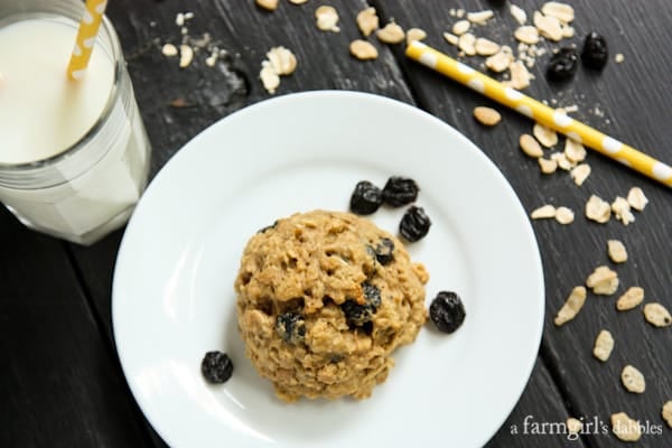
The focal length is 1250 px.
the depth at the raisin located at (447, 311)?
42.8 cm

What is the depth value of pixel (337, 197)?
44.6 cm

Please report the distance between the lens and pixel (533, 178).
46.6 cm

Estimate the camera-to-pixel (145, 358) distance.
41.8 cm

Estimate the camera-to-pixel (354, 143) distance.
44.5 cm

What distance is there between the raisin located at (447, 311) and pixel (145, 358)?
10.4 cm

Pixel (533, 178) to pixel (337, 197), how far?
7.6 cm

